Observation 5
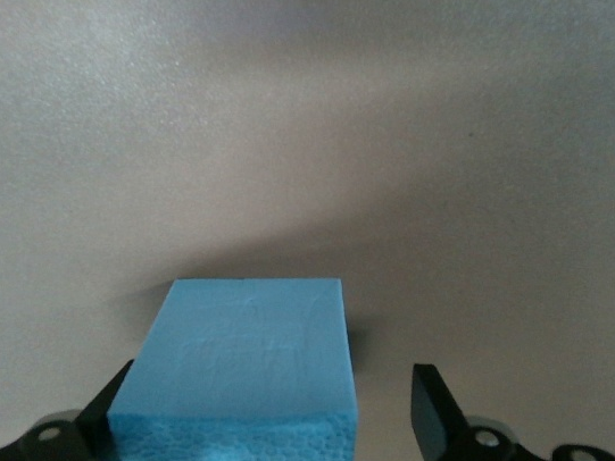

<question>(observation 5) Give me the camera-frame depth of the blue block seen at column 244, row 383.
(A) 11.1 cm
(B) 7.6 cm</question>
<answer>(A) 11.1 cm</answer>
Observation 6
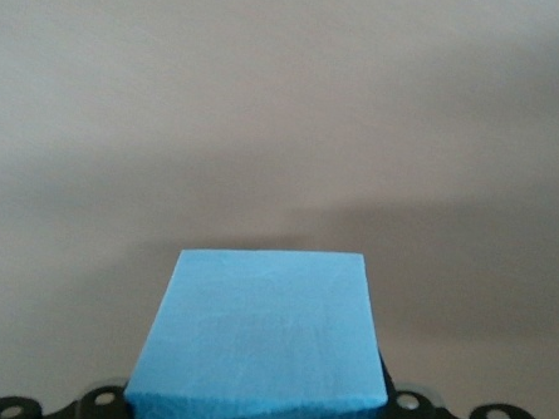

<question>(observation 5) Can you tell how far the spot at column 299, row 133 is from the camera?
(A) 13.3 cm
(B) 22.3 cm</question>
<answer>(A) 13.3 cm</answer>
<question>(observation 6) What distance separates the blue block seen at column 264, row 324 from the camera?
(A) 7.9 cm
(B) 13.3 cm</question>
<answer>(B) 13.3 cm</answer>
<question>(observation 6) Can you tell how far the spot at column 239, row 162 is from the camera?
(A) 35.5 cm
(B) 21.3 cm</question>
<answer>(B) 21.3 cm</answer>
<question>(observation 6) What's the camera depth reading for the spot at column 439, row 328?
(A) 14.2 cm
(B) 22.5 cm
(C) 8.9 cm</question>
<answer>(B) 22.5 cm</answer>
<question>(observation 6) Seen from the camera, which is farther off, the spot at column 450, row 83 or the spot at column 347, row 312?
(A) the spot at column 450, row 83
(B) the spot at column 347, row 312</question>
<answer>(A) the spot at column 450, row 83</answer>
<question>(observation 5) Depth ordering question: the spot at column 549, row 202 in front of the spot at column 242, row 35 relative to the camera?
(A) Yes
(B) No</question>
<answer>(B) No</answer>
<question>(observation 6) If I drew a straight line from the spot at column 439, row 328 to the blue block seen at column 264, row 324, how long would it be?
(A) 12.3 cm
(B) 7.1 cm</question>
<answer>(A) 12.3 cm</answer>
